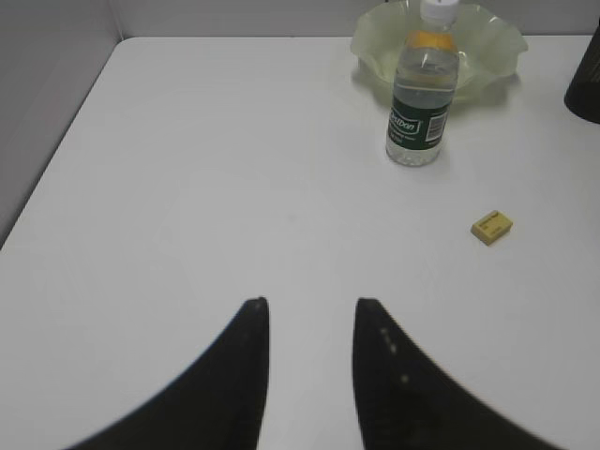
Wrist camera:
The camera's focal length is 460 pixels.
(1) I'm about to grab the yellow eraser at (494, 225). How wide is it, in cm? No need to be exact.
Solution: Close to 2 cm.
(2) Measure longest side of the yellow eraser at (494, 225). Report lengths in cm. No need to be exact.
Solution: Estimated 3 cm.
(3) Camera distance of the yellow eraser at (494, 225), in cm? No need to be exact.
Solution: Estimated at 43 cm.
